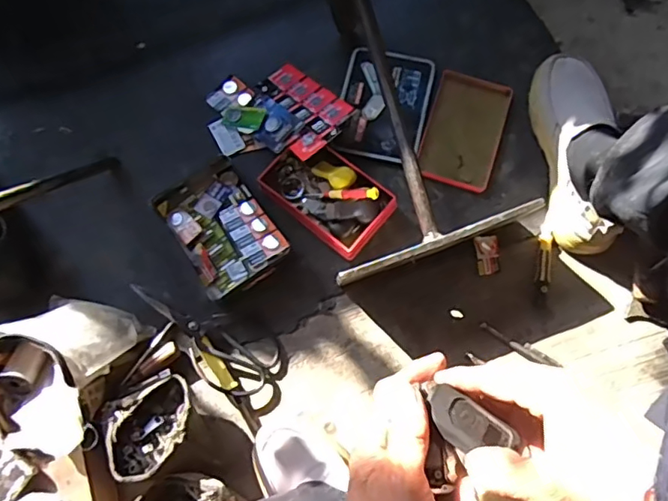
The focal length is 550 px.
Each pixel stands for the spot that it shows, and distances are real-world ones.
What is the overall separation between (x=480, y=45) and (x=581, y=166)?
0.232 metres

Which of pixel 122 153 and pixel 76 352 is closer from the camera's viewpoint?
pixel 76 352

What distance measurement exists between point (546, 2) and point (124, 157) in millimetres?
609

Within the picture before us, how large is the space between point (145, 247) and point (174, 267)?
0.046 meters

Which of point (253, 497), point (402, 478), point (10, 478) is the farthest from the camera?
point (253, 497)

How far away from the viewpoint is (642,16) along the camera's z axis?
2.457ft

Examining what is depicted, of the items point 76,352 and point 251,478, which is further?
point 251,478

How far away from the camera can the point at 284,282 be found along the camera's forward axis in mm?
681

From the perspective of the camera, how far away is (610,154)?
559 millimetres

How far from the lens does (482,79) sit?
0.731 meters

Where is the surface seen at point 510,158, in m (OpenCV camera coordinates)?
(0.228, -0.119, 0.707)

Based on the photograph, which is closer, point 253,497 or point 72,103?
point 253,497

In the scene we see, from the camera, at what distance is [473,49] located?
740 millimetres

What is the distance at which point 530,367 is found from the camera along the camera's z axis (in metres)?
0.642

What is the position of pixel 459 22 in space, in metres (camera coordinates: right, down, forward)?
(0.169, -0.308, 0.739)

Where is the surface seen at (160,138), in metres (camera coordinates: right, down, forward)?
(-0.227, -0.147, 0.725)

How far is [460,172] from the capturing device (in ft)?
2.322

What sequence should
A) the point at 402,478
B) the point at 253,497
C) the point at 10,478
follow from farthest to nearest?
the point at 253,497 > the point at 10,478 > the point at 402,478

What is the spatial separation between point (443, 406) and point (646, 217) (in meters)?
0.267

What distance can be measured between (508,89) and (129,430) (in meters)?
0.613

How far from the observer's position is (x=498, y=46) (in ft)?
2.418

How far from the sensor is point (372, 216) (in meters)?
0.665

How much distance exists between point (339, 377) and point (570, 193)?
0.349 metres
